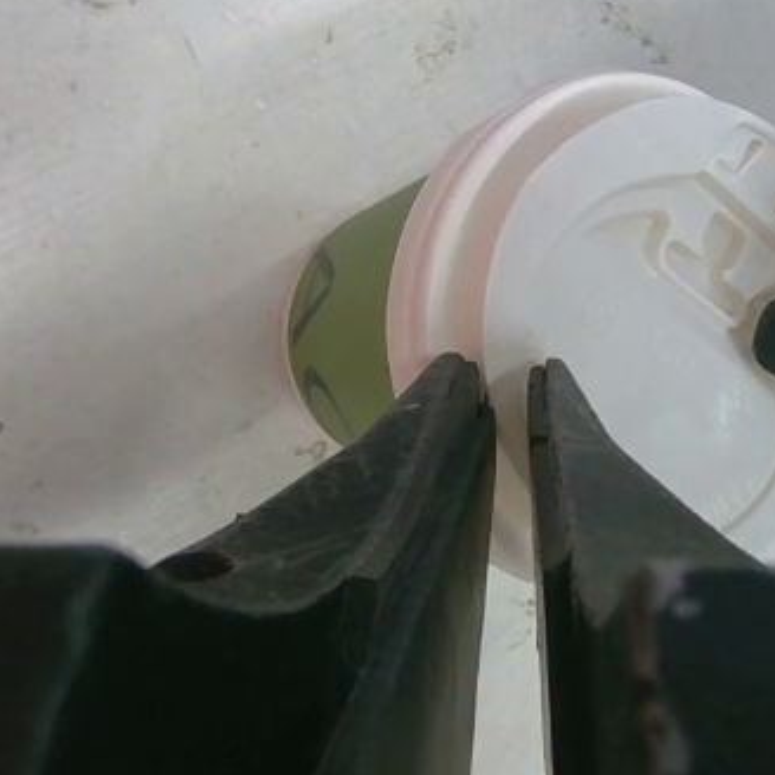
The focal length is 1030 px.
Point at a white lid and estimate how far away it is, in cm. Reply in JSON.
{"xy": [622, 249], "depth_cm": 16.0}
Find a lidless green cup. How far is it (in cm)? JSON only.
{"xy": [339, 355], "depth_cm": 21.6}
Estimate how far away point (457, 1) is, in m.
0.283
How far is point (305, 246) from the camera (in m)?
0.257
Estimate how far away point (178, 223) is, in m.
0.240
